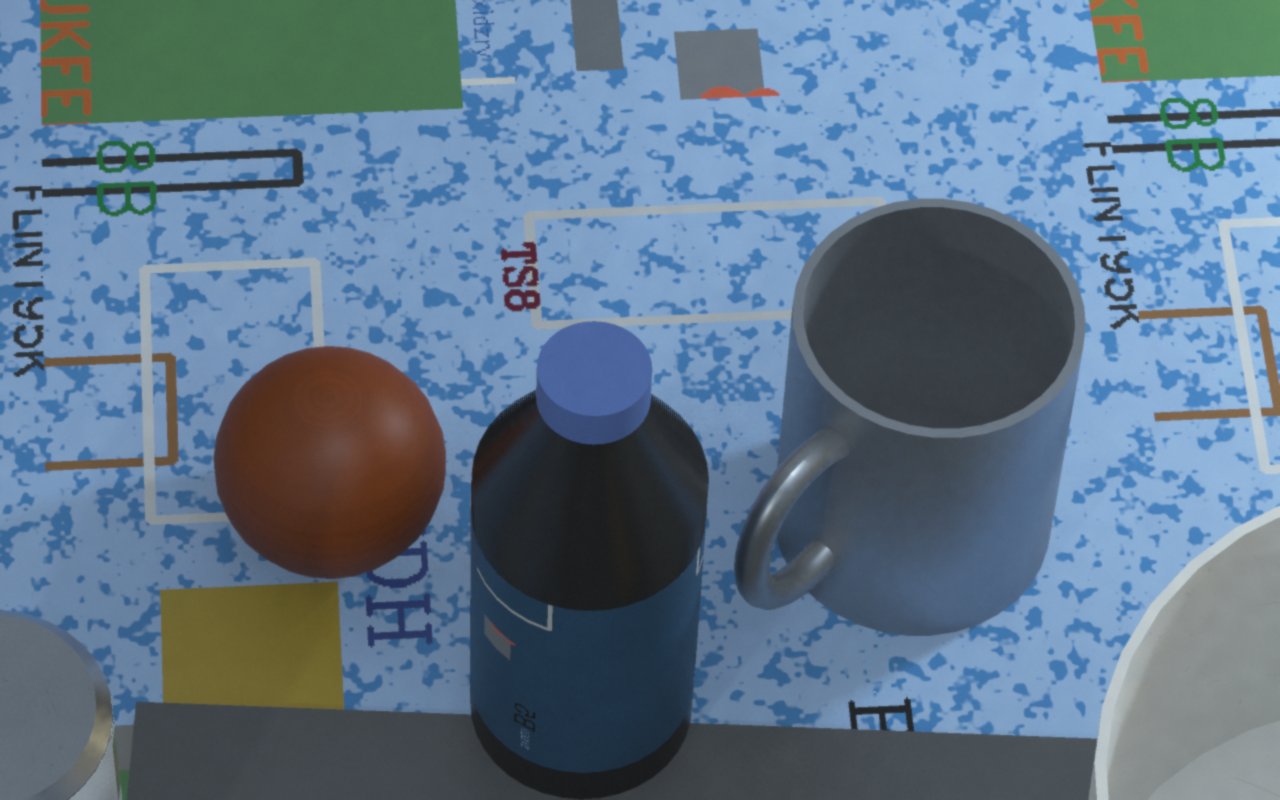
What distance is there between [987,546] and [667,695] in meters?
0.104

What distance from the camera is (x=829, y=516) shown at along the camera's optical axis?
1.454m

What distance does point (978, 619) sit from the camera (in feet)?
4.877

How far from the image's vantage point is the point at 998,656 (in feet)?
4.866

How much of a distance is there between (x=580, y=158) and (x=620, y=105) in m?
0.024

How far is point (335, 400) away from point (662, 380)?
0.128 metres

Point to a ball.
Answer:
[330,462]

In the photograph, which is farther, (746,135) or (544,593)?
(746,135)

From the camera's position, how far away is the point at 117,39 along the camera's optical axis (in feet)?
5.255

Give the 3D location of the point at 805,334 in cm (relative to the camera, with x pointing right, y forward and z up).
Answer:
(4.6, 142.0, 1.8)

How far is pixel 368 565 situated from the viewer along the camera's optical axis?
146.4 centimetres

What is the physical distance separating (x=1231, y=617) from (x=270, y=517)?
0.889ft

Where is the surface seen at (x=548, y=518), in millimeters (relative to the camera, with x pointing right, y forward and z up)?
(-24, 1350, -31)

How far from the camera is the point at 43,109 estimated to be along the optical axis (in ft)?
5.201

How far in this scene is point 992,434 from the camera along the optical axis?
1405 millimetres

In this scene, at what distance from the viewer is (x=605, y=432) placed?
1329 mm

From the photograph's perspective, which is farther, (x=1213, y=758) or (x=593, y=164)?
(x=593, y=164)

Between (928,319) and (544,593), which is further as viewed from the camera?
(928,319)
